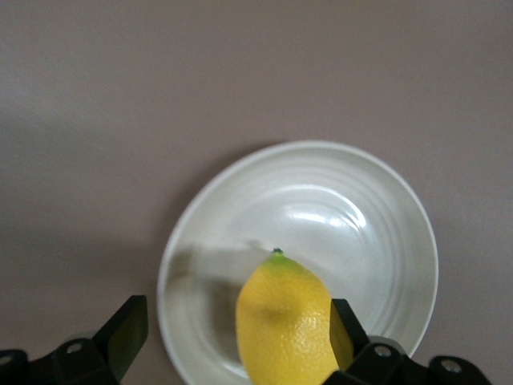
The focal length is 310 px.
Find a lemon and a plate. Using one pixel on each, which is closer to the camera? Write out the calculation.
Lemon: pixel (288, 329), depth ≈ 16.3 cm
Plate: pixel (337, 208), depth ≈ 22.4 cm
Comparison: 16.3 < 22.4
Answer: lemon
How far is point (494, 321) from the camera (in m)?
0.28
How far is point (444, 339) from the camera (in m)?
0.27
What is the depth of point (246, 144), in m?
0.22
